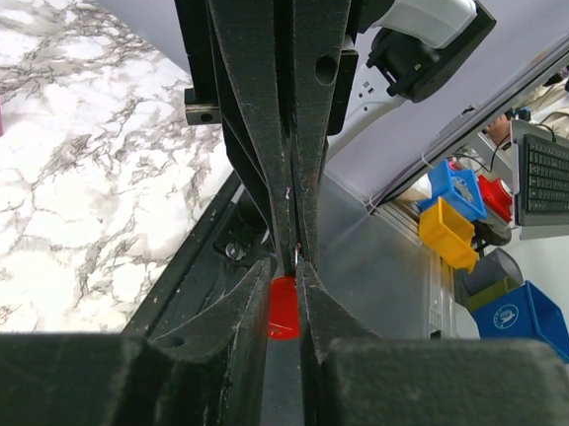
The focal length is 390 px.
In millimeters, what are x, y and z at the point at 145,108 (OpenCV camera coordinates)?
(-247, -185, 701)

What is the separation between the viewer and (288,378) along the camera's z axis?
0.564 m

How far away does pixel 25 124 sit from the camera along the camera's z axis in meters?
0.551

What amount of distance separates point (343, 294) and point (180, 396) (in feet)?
2.295

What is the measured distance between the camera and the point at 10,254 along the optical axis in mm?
451

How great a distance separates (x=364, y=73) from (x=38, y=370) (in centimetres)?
50.7

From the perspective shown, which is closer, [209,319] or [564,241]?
[209,319]

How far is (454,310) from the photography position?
91.2cm

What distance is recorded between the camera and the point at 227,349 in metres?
0.070

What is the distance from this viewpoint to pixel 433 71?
17.33 inches

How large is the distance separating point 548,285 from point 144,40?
8.835 ft

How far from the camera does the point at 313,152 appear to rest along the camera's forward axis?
14.2cm

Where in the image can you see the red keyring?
(284, 308)

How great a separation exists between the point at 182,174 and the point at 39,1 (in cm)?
39.7

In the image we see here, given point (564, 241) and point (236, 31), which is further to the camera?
point (564, 241)

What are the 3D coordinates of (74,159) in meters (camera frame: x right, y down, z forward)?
(-0.301, -0.077, 0.565)

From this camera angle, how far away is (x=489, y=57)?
2.263 ft

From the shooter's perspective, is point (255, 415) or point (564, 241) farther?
point (564, 241)
